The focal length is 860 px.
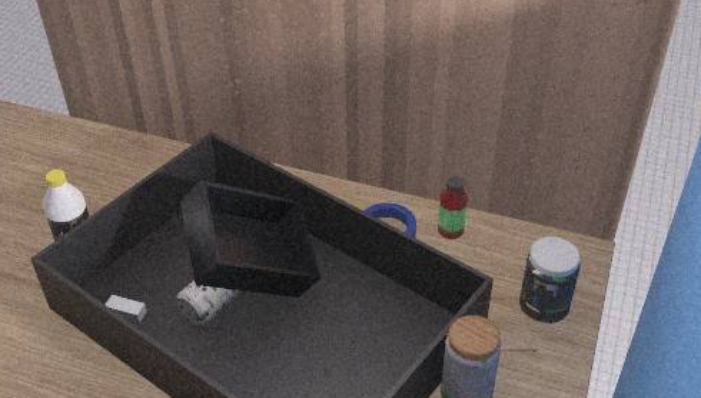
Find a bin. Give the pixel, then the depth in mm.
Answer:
(248, 241), 1440 mm

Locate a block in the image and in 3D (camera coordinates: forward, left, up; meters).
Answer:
(128, 308), at (1.403, 0.361, -0.178)

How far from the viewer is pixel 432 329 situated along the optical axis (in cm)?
138.9

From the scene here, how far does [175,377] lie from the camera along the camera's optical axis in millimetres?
1244

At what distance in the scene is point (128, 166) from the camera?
1.699m

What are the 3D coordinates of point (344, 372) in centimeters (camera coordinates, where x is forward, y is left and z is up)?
(133.0, 1.0, -26.8)

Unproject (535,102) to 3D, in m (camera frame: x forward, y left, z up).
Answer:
(1.667, -0.360, 0.187)

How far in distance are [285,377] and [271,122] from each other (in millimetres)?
768

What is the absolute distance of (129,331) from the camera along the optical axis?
4.125 ft

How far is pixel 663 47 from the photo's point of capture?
1.503 metres

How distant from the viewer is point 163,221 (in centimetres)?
157.0

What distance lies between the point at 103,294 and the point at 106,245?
8.3 cm

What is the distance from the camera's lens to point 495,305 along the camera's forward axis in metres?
1.429

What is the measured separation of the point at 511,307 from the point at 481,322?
0.228 metres

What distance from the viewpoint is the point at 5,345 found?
1379 millimetres

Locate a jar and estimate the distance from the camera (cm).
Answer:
(469,365), 118.5 cm

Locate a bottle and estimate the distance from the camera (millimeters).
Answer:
[452,209], 1494 millimeters
